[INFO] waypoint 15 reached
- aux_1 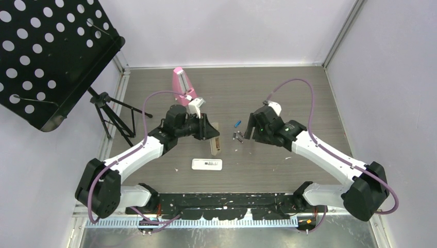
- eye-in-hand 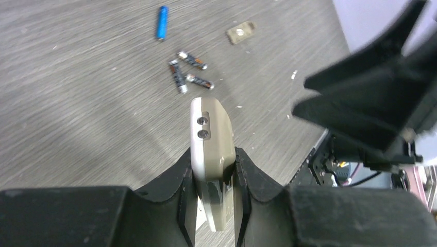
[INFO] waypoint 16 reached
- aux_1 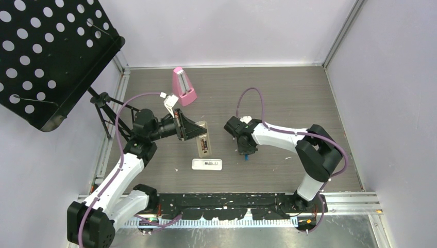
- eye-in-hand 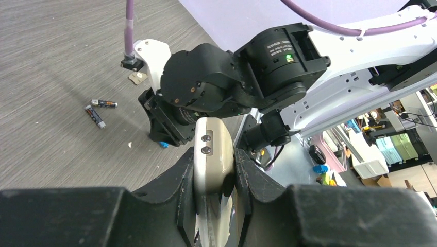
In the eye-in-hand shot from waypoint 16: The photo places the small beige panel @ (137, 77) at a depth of 45.6 cm.
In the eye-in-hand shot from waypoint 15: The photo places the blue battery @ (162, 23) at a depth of 27.0 cm.
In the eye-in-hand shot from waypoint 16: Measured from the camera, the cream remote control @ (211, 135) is 11.9 cm away.
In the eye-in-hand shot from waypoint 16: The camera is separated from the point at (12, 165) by 26.6 cm.
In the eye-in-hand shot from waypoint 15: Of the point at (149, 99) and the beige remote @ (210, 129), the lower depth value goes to the beige remote @ (210, 129).
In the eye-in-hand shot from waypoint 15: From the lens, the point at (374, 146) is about 17.4 cm away.
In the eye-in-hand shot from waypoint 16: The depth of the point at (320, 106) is 44.7 cm.
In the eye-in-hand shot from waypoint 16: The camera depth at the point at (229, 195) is 11.8 cm.
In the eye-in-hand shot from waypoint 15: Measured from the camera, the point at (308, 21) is 49.3 cm away.
